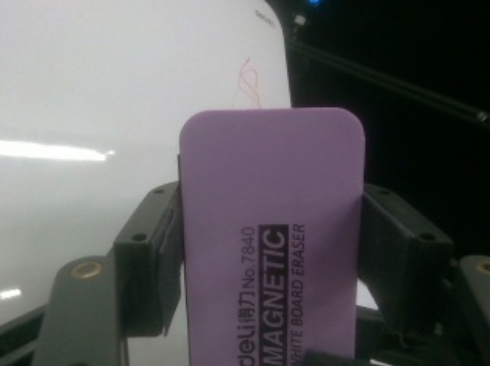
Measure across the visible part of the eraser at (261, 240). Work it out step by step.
Real size ≈ 4.4 cm
Edge pixels: (186, 243), (358, 238)
Apparent size = √((358 − 186)² + (243 − 238)²) = 172 px
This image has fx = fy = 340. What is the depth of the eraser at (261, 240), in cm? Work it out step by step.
Depth = focal length × real size ÷ apparent size = 340 × 4.4 ÷ 172 = 8.7 cm
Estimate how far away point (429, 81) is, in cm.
93.0
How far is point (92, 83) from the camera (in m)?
0.166
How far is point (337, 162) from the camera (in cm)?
8.7
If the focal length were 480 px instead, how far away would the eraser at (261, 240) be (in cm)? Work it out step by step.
Depth = focal length × real size ÷ apparent size = 480 × 4.4 ÷ 172 = 12.3 cm
